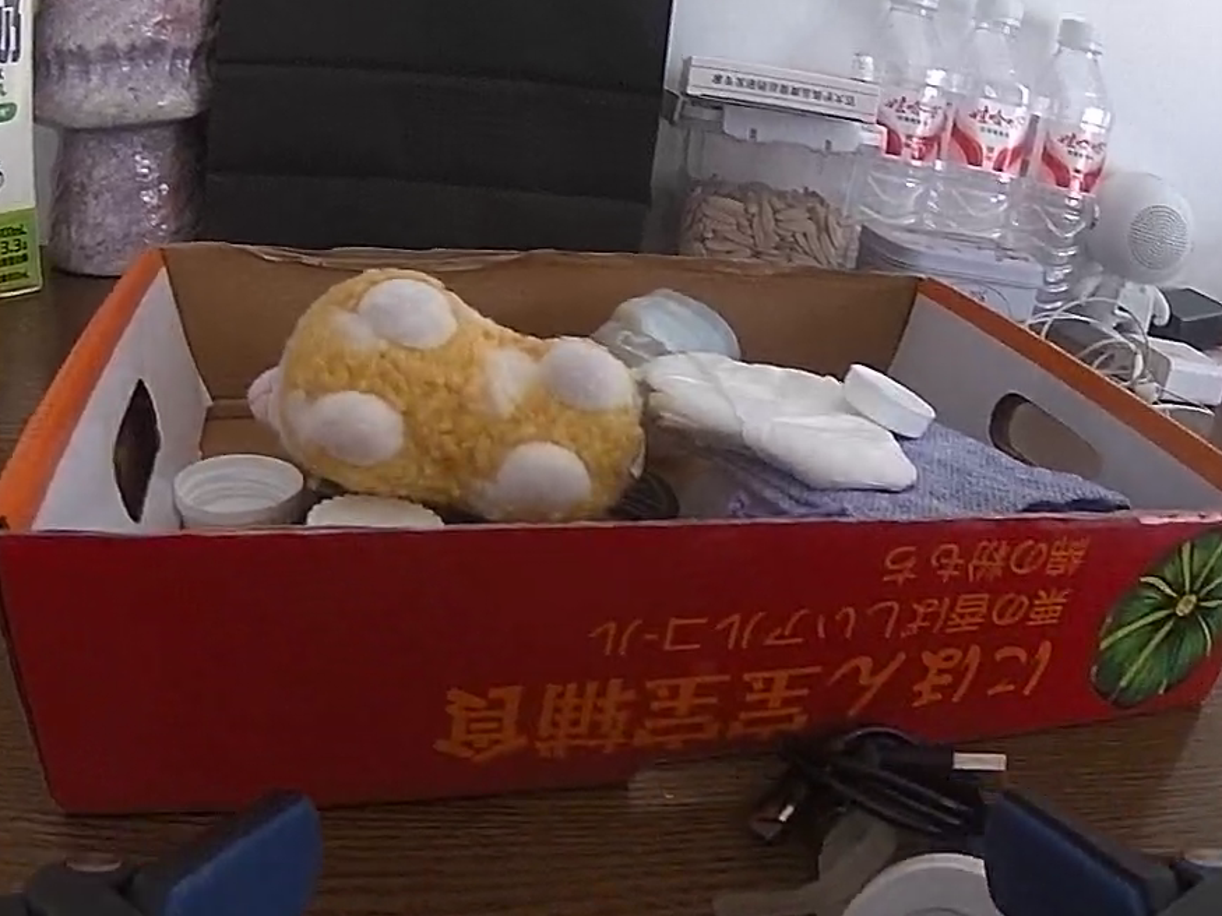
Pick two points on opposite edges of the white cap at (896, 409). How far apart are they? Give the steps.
Real size ≈ 3.1 cm
Endpoints: (843, 377), (928, 429)
Size in pixels = √((928 − 843)² + (429 − 377)²) = 100 px
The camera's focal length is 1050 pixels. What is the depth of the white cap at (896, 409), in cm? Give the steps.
Depth = focal length × real size / size in pixels = 1050 × 3.1 / 100 = 32.5 cm
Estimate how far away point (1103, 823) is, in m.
0.242
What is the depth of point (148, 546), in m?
0.169
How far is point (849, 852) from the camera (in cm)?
21.3
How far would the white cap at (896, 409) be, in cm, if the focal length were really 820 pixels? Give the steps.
Depth = focal length × real size / size in pixels = 820 × 3.1 / 100 = 25.4 cm
